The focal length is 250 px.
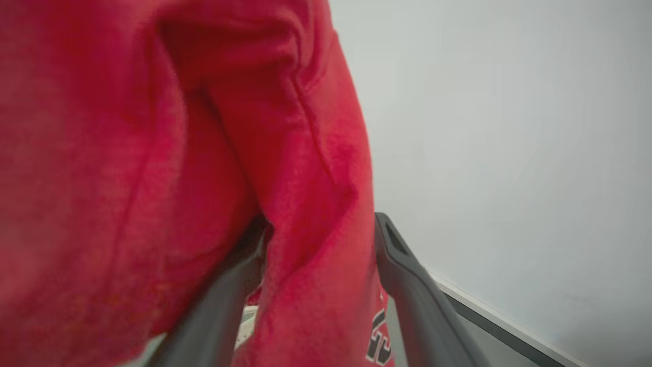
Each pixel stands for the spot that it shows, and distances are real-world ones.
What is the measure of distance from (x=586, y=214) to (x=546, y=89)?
214mm

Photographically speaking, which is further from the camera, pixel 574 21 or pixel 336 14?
pixel 336 14

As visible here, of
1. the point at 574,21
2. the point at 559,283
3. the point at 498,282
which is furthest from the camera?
the point at 498,282

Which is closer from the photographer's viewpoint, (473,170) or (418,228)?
(473,170)

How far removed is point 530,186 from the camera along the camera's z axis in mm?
427

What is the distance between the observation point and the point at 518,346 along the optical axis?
542mm

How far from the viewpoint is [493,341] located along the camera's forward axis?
1.814 ft

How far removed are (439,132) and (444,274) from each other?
0.366 m

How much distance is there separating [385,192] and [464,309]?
0.359 metres

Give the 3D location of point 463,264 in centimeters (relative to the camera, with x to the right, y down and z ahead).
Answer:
(33.8, 14.8, 58.8)

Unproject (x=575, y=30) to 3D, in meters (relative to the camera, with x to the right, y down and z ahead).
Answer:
(0.348, -0.237, 0.311)

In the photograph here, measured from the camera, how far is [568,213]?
1.315ft

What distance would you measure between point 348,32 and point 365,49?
2.44 inches

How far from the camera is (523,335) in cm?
52.4

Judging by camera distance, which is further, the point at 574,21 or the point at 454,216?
the point at 454,216

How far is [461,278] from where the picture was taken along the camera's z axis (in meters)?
0.606

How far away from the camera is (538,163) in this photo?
0.406 m

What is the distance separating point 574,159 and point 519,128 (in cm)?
9.4

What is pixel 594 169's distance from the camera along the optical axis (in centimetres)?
35.5

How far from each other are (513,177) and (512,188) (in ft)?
0.076

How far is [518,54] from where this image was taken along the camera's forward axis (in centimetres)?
36.7

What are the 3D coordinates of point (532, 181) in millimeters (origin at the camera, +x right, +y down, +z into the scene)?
(369, -38, 422)

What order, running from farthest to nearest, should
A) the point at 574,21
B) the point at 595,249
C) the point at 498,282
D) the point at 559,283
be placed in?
the point at 498,282 → the point at 559,283 → the point at 595,249 → the point at 574,21
